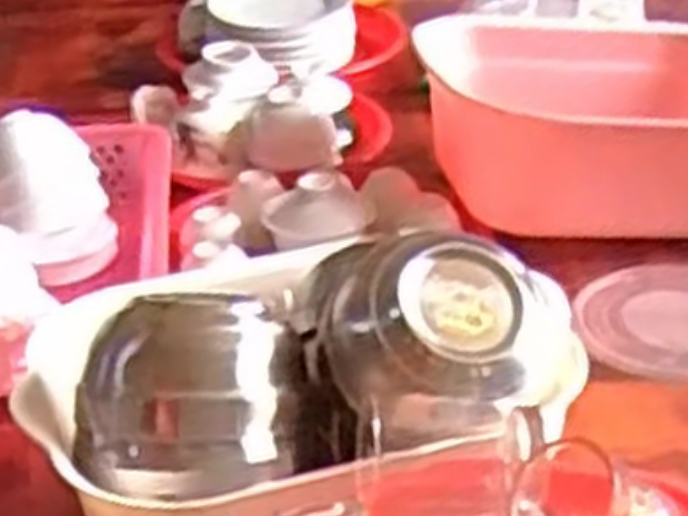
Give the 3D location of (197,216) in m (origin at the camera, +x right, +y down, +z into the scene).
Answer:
(-0.113, -0.032, 1.070)

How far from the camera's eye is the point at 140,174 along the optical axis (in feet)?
3.731

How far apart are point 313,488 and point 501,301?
13.8 centimetres

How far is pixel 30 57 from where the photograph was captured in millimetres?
1561

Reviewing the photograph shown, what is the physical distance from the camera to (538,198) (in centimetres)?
101.9

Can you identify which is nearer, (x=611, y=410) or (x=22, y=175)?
(x=611, y=410)

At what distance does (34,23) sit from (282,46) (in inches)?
18.02

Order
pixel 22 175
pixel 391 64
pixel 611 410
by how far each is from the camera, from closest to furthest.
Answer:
1. pixel 611 410
2. pixel 22 175
3. pixel 391 64

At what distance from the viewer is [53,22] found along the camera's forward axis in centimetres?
168.8

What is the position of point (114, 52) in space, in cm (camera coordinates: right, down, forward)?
(-25.7, -23.1, 154.4)

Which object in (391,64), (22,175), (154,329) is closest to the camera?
(154,329)

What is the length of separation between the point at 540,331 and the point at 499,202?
0.981 ft

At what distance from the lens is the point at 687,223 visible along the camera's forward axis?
3.450 ft

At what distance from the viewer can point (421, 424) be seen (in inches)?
26.44

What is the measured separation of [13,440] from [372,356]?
28.8cm

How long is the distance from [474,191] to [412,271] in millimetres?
322

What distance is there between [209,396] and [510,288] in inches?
6.59

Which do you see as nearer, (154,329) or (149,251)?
(154,329)

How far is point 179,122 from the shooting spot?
122.7cm

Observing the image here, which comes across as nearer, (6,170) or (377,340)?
(377,340)

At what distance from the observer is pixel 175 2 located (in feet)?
5.449

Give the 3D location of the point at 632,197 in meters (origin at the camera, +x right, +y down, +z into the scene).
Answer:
(0.212, -0.045, 1.014)

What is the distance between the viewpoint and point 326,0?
4.811 ft
